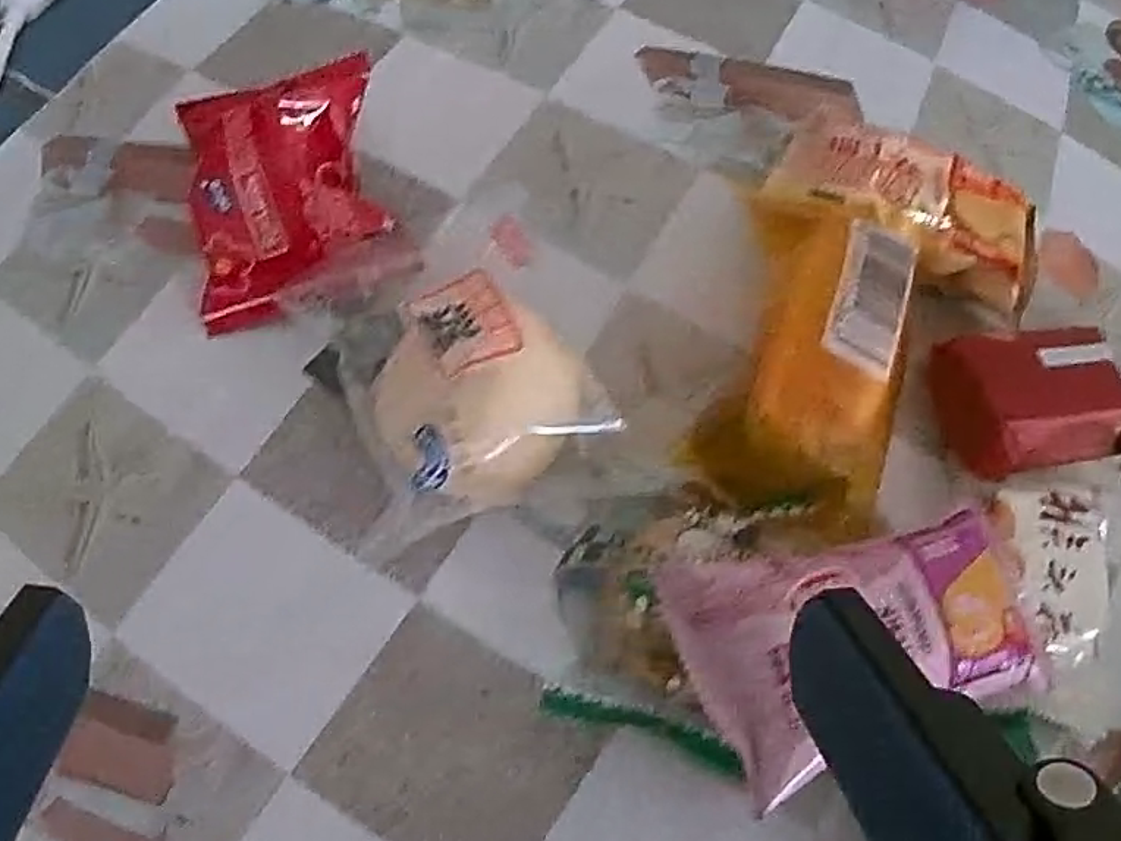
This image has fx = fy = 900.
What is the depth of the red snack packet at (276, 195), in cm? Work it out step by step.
Actual span ≈ 5.5 cm
Endpoints: (189, 209), (357, 183)
Apparent span = sqrt((357 - 189)^2 + (209 - 183)^2) = 170 px
Depth = focal length * actual span / apparent span = 900 * 5.5 / 170 = 29.1 cm
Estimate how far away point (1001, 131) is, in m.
0.319
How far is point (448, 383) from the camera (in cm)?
22.6
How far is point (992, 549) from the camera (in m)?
0.200
